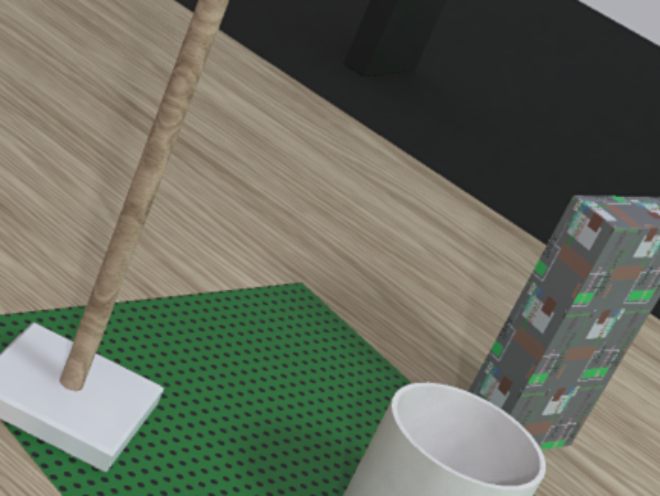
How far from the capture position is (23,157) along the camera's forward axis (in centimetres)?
104.0

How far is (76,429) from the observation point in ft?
2.481

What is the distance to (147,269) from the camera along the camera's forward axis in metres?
0.969

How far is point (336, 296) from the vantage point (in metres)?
1.044

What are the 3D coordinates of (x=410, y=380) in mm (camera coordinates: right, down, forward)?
(55, 90, 979)

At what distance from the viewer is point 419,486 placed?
745 millimetres

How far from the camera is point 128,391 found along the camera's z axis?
2.646 feet

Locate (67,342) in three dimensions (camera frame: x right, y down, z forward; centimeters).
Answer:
(-15.1, 5.4, 82.5)

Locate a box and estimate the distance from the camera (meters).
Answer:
[581,312], 0.889 meters

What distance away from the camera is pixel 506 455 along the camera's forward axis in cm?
81.1

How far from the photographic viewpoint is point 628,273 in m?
0.895
